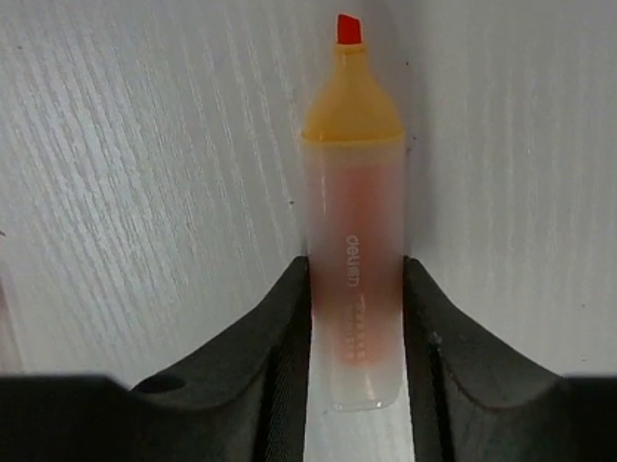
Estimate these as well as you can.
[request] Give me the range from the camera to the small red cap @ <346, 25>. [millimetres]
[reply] approximately 128 millimetres
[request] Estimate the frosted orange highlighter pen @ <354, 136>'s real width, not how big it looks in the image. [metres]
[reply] approximately 0.023 metres
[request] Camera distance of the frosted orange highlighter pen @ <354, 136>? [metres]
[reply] approximately 0.128 metres
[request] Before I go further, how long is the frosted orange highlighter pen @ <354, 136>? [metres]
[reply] approximately 0.101 metres
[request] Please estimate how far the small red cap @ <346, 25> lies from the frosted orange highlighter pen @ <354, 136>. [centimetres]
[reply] approximately 2.5 centimetres
